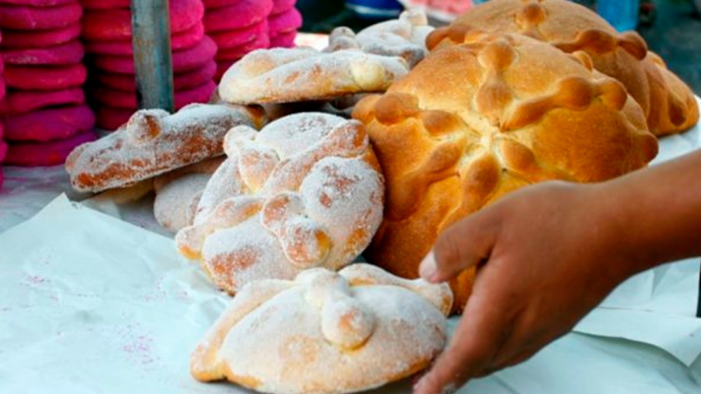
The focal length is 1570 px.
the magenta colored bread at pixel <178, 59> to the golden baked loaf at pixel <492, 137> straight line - 45 centimeters
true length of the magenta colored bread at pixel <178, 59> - 12 centimeters
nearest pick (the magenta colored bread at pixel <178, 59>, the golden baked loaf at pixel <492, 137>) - the golden baked loaf
